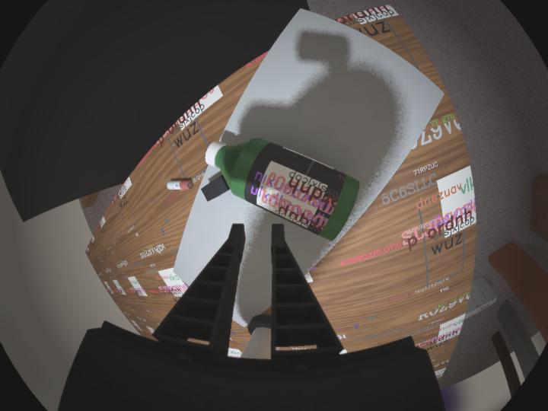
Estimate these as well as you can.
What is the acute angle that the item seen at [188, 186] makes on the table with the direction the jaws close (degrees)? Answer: 3
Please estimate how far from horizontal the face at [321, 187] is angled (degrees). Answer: 33
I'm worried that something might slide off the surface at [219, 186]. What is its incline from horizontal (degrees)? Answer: 0
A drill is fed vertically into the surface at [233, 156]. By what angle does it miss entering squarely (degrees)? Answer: 41
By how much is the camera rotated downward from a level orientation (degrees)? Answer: 64
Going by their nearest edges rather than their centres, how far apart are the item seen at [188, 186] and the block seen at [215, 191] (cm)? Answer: 3.6
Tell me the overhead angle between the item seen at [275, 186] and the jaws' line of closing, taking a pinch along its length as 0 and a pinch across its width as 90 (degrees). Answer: 20
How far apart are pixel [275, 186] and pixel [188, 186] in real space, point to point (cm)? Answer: 16.8
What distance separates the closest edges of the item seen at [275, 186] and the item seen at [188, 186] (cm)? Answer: 7.3
